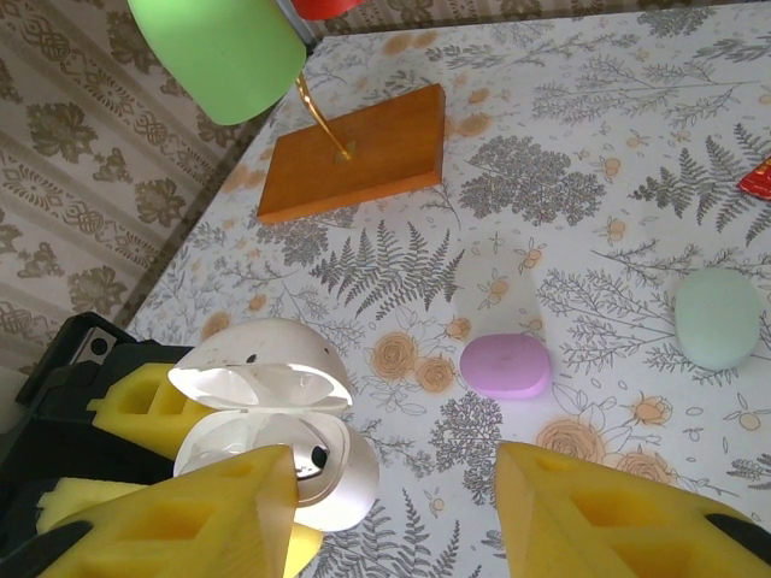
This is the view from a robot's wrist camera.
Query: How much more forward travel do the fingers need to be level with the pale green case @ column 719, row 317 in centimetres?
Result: 16.2 centimetres
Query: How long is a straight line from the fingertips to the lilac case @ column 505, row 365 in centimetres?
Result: 22.7 centimetres
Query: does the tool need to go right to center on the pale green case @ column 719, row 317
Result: Yes
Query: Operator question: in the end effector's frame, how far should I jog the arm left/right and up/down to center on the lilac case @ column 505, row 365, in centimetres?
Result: Right 7.6 centimetres / down 10.4 centimetres
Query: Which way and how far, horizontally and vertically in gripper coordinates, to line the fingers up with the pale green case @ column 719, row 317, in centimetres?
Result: Right 18.8 centimetres / down 5.5 centimetres
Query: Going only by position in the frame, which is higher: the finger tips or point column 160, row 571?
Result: The finger tips
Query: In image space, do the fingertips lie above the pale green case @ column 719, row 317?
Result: No
